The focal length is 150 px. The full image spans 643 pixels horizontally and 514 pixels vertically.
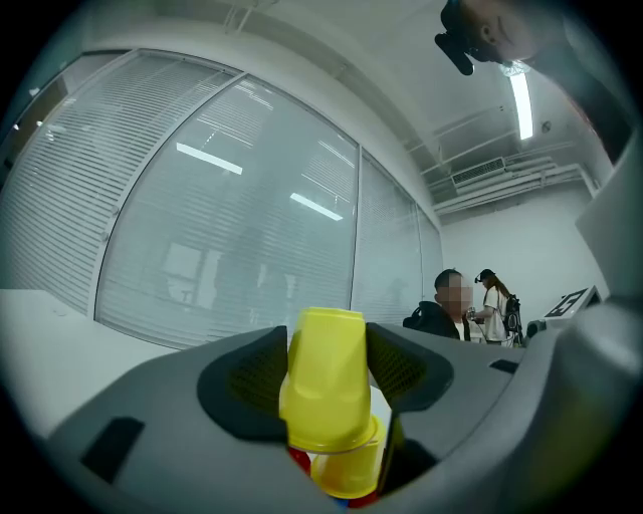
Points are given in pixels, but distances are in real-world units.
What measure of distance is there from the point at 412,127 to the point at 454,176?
104.9 centimetres

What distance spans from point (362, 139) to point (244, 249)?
1.523 meters

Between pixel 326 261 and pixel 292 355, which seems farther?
pixel 326 261

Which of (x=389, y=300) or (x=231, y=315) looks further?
(x=389, y=300)

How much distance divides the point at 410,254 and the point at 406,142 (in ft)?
6.891

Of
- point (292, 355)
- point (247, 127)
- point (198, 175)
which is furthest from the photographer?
point (247, 127)

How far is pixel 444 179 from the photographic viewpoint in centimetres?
227.6

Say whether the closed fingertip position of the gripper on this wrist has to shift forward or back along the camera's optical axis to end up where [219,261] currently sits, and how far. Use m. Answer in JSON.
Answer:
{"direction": "forward", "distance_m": 0.370}

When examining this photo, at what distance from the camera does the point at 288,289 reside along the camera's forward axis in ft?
2.033

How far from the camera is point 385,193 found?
4.280ft

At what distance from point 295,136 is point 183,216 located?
757 mm

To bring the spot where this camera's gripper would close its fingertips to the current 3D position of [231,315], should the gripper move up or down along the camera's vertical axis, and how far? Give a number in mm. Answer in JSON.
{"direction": "down", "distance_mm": 168}

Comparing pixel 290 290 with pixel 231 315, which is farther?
pixel 290 290

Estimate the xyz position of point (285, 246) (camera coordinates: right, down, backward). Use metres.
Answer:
(-0.159, -0.032, -0.642)

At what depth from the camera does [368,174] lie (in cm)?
118.6

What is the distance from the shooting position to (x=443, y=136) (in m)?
1.689

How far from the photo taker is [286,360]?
3.12 inches

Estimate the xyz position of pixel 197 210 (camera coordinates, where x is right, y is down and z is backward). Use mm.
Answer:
(-456, -159, -450)

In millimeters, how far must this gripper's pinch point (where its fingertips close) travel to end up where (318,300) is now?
611

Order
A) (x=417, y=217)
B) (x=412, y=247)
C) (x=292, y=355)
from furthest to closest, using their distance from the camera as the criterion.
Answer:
1. (x=417, y=217)
2. (x=412, y=247)
3. (x=292, y=355)

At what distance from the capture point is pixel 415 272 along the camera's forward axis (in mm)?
1404

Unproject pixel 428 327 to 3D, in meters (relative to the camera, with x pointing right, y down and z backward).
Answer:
(0.658, 0.462, -0.781)

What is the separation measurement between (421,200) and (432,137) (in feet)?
3.696

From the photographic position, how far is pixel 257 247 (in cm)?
57.1

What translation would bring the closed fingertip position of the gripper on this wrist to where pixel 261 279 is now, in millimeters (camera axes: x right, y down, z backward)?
(-245, 46, -451)

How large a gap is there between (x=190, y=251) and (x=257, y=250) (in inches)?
9.65

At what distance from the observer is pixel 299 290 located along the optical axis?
649mm
